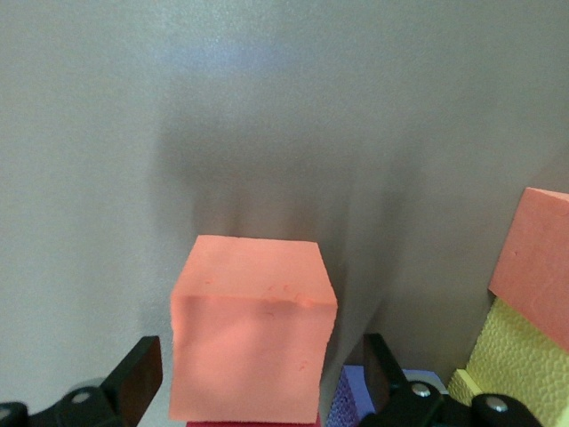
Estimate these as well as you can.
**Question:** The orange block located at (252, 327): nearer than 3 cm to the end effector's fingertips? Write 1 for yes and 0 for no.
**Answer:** 0

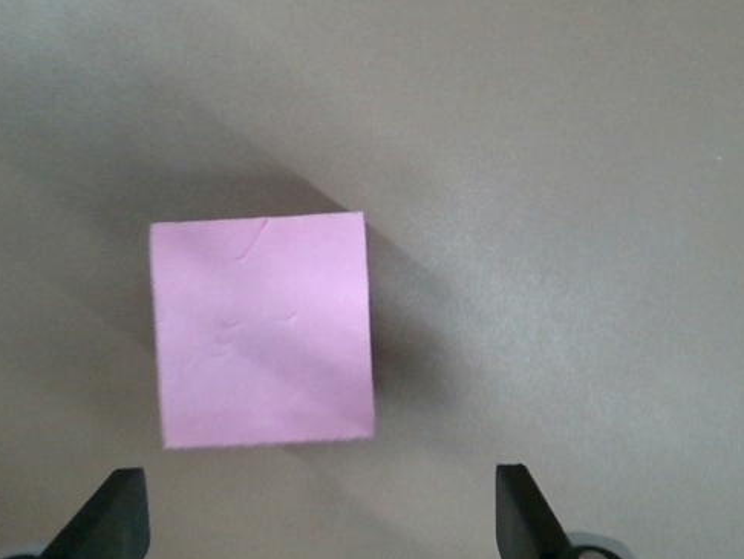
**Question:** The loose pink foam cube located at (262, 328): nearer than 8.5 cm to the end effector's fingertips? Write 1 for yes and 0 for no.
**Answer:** 1

